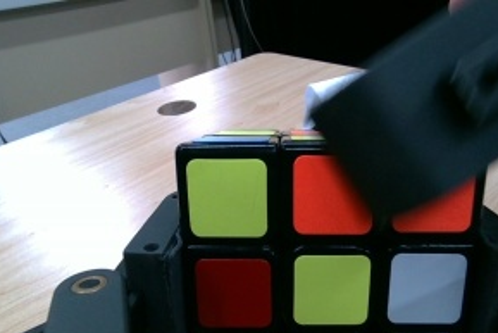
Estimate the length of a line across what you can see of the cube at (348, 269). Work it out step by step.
Real span: about 6.0 cm
Edge pixels: (183, 269), (471, 269)
Apparent span = 471 - 183 = 288 px
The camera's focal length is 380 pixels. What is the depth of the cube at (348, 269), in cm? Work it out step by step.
Depth = focal length * real span / apparent span = 380 * 6.0 / 288 = 7.9 cm
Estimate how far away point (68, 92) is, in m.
1.493
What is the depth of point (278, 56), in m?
0.633
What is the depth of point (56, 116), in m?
1.492
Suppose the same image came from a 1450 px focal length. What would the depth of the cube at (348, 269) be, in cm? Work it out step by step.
Depth = focal length * real span / apparent span = 1450 * 6.0 / 288 = 30.2 cm
